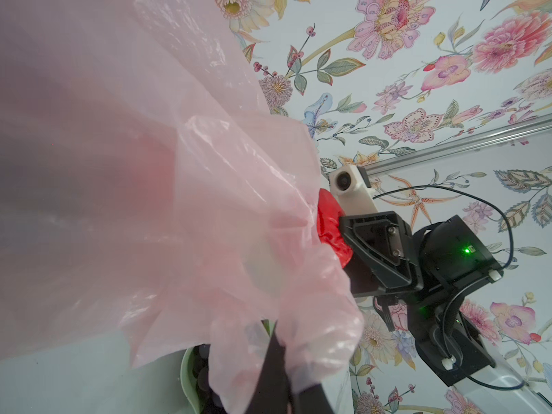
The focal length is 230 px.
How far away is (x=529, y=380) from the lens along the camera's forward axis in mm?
535

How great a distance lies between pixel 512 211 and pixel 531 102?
270 millimetres

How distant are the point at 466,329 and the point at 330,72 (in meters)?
0.476

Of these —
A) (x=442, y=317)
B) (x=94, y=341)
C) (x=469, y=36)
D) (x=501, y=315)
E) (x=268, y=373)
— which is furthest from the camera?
(x=501, y=315)

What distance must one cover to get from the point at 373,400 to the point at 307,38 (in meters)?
0.912

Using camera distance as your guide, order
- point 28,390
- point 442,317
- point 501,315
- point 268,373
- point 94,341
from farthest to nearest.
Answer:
1. point 501,315
2. point 442,317
3. point 94,341
4. point 28,390
5. point 268,373

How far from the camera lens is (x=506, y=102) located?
558mm

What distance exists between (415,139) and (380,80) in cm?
29.1

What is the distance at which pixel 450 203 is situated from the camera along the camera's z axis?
69.8 cm

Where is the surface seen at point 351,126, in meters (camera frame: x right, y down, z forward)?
(0.219, -0.218, 0.655)

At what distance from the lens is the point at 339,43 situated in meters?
0.430

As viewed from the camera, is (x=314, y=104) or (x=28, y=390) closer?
(x=28, y=390)

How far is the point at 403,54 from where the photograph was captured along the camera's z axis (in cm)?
44.7

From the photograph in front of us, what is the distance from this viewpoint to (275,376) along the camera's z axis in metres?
0.072

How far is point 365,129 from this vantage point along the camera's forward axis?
668 millimetres

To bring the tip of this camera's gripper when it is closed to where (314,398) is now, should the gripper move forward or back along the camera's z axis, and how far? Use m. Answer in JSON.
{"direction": "back", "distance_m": 0.034}

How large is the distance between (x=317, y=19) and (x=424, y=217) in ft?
2.067

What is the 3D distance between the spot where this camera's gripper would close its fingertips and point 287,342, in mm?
18

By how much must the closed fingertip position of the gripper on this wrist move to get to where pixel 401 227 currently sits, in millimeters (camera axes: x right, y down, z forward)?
(121, -30, 129)

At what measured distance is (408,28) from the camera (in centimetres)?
40.2

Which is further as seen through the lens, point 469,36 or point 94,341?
point 469,36

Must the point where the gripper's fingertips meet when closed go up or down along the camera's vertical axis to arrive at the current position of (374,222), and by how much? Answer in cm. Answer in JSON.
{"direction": "up", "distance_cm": 3.6}

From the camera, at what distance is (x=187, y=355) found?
0.222 meters

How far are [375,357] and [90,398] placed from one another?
756mm

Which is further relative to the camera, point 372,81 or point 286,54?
point 372,81

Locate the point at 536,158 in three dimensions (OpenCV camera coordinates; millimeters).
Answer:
(735, -127, 609)

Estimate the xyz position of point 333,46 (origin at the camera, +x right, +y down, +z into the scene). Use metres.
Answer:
(0.112, -0.288, 0.434)
